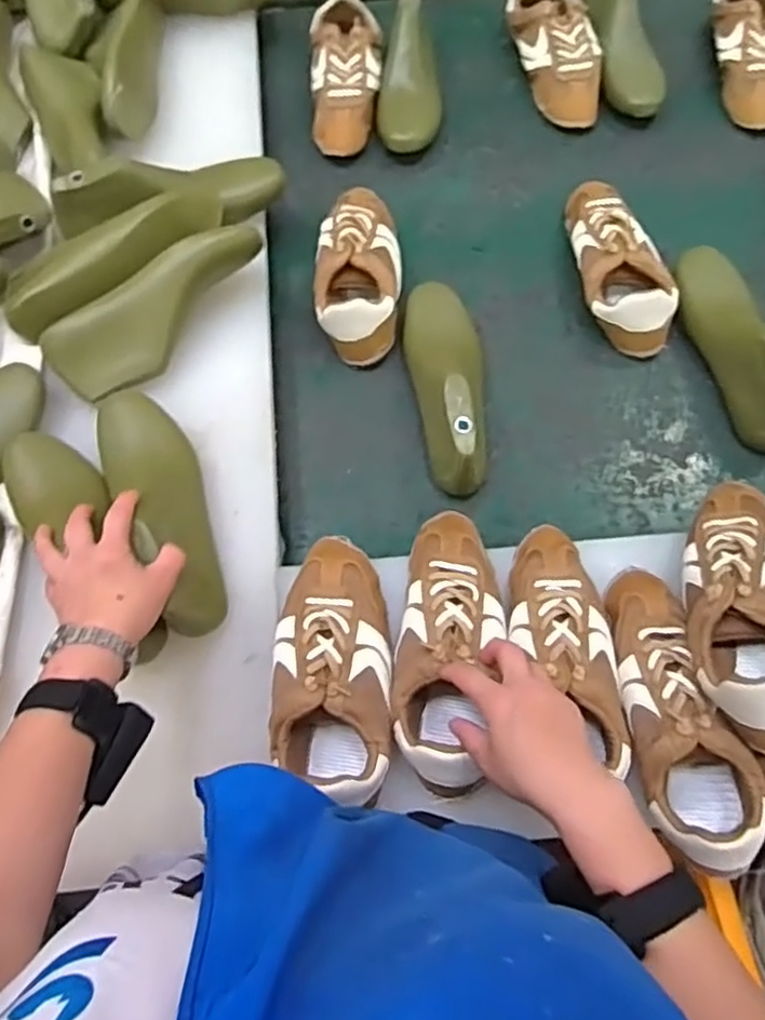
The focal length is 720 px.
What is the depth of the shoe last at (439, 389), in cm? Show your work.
Edges: (428, 281), (475, 493)
Physical size: about 22.0 cm
Size in the image = sqrt((475 - 428)^2 + (493 - 281)^2) = 217 px
Distance = focal length * physical size / size in the image = 720 * 22.0 / 217 = 73.0 cm
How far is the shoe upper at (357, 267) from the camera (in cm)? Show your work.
Edges: (357, 188), (357, 368)
Physical size: about 19.8 cm
Size in the image = 368 - 188 = 180 px
Distance = focal length * physical size / size in the image = 720 * 19.8 / 180 = 79.2 cm
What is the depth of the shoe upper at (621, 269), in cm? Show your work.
Edges: (572, 192), (661, 350)
Physical size: about 20.0 cm
Size in the image = sqrt((661 - 572)^2 + (350 - 192)^2) = 181 px
Distance = focal length * physical size / size in the image = 720 * 20.0 / 181 = 79.6 cm
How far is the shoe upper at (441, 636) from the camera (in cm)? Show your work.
Edges: (469, 518), (428, 789)
Physical size: about 22.4 cm
Size in the image = sqrt((469 - 428)^2 + (789 - 518)^2) = 274 px
Distance = focal length * physical size / size in the image = 720 * 22.4 / 274 = 58.9 cm
